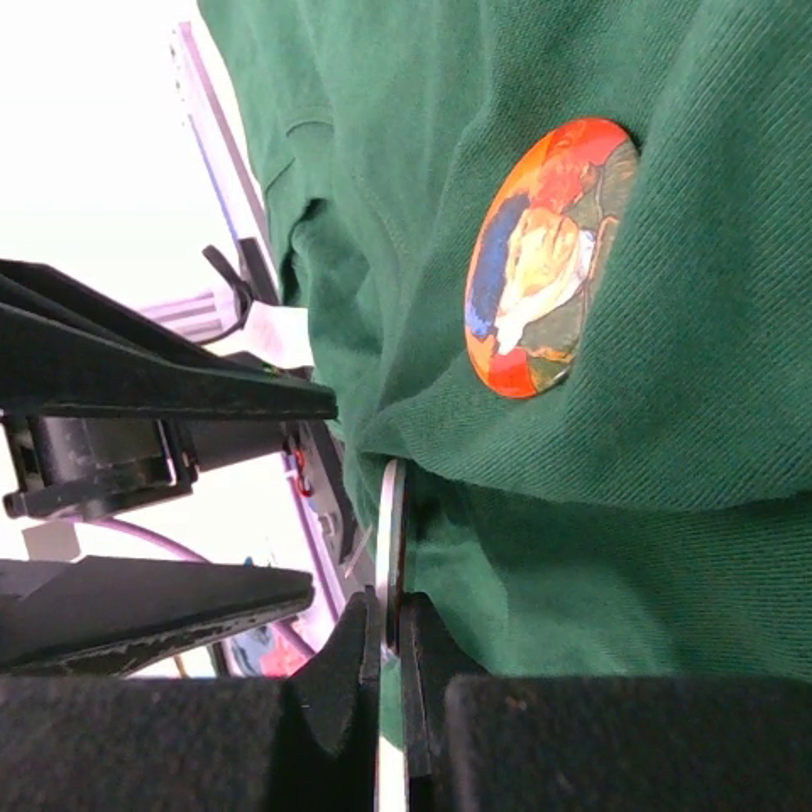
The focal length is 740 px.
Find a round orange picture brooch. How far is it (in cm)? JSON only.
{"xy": [557, 207], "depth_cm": 11.1}
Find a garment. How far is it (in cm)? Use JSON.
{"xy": [792, 498], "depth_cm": 8.9}
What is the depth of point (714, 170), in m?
0.075
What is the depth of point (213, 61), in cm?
45.6
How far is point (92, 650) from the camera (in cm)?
13.6
